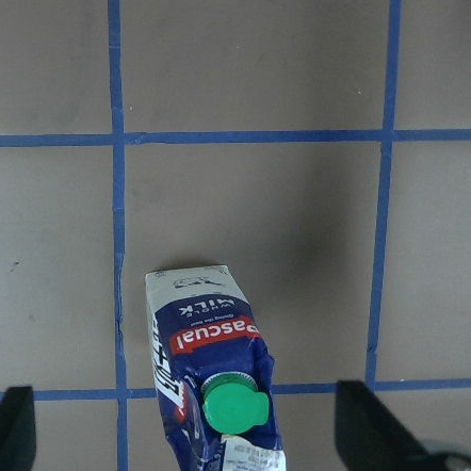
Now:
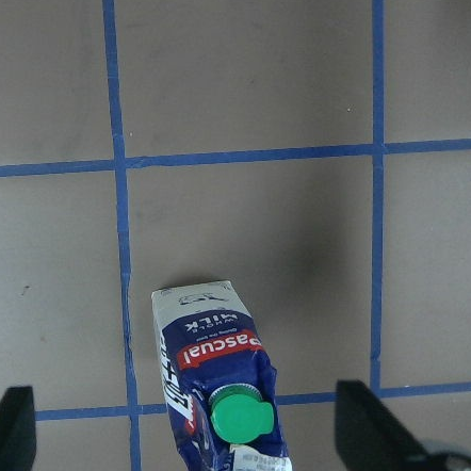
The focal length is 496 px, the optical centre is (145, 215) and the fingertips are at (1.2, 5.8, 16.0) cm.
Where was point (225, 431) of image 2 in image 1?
[217, 421]
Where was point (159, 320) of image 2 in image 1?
[152, 302]
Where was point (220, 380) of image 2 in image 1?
[214, 368]
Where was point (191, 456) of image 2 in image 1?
[180, 445]
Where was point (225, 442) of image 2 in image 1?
[216, 432]
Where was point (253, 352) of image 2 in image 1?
[249, 339]
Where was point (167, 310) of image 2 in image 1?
[161, 293]
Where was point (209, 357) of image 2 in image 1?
[203, 343]
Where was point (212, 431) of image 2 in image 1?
[203, 419]
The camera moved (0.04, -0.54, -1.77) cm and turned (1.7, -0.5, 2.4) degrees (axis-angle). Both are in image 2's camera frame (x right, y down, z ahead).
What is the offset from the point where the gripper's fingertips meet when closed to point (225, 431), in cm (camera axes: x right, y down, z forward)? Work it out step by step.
Match in image 1: (217, 421)
Lens distortion: small
With the camera's turn undone = (217, 421) rotated by (-1.7, 0.5, -2.4) degrees = (231, 435)
Shift in x = 231 - 225 = 6 px, too small to triangulate
Depth ≈ 28.2 cm
Right of the camera = (x - centre x) * depth / focal length = (225 - 145) * 28.2 / 496 = 4.5 cm
Down from the camera = (y - centre y) * depth / focal length = (431 - 215) * 28.2 / 496 = 12.3 cm
Offset = (right, down, depth) - fingertips = (4.5, 12.3, 28.2) - (1.2, 5.8, 16.0) = (3.3, 6.5, 12.2) cm
Would the fingertips close on that exact spot? no
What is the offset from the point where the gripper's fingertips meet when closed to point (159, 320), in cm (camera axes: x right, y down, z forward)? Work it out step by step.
Match in image 1: (152, 302)
Lens distortion: small
With the camera's turn undone = (152, 302) rotated by (-1.7, 0.5, -2.4) degrees = (160, 317)
Shift in y = 317 - 320 = -3 px, too small to triangulate
Depth ≈ 39.2 cm
Right of the camera = (x - centre x) * depth / focal length = (159 - 145) * 39.2 / 496 = 1.1 cm
Down from the camera = (y - centre y) * depth / focal length = (320 - 215) * 39.2 / 496 = 8.3 cm
Offset = (right, down, depth) - fingertips = (1.1, 8.3, 39.2) - (1.2, 5.8, 16.0) = (-0.1, 2.5, 23.2) cm
Would the fingertips close on that exact spot? no
